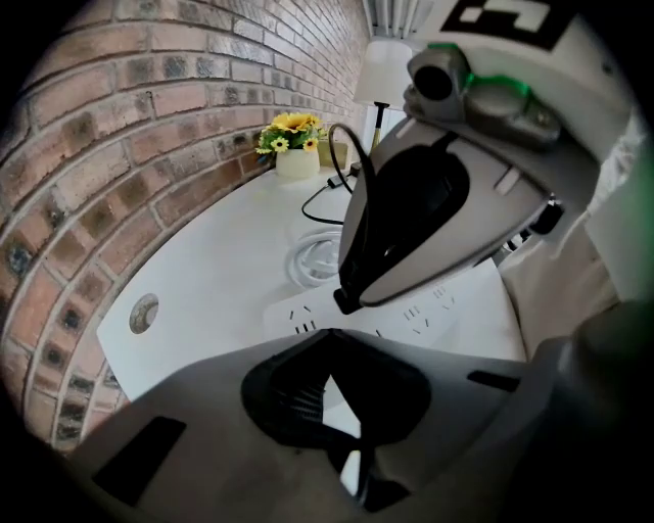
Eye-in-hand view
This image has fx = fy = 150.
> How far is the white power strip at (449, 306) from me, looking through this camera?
Approximately 12.3 centimeters
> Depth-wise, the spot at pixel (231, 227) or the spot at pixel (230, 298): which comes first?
The spot at pixel (230, 298)
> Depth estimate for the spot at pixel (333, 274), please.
Approximately 15.1 centimeters
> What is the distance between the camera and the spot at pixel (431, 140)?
Approximately 7.2 centimeters
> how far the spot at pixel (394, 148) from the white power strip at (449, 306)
Approximately 14.9 centimeters
